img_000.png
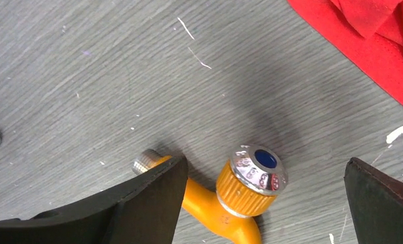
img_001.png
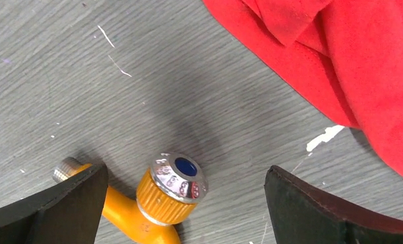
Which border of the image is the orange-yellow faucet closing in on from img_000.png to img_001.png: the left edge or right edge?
left edge
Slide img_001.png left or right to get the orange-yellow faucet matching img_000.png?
right
